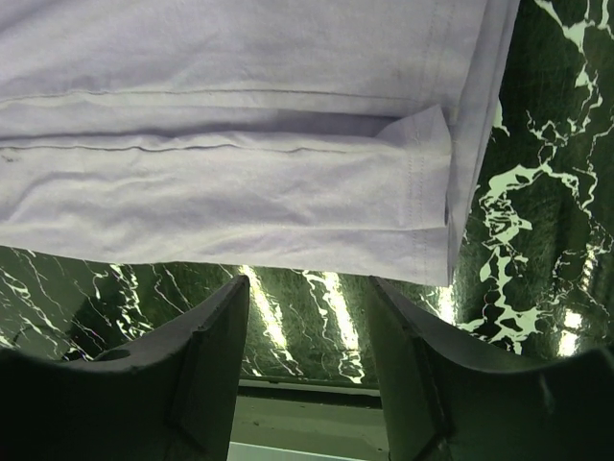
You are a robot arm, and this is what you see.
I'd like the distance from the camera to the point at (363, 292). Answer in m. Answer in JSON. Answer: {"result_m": 0.280}
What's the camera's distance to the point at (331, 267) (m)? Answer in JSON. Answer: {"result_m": 0.261}
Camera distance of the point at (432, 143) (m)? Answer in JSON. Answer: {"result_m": 0.179}
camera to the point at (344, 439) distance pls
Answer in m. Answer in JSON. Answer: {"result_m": 0.433}
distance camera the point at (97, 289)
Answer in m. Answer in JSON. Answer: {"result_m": 0.361}
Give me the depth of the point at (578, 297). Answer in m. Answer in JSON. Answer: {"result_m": 0.238}
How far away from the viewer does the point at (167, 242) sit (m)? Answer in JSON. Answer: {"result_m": 0.272}
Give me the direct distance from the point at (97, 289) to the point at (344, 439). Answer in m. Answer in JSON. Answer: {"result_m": 0.316}
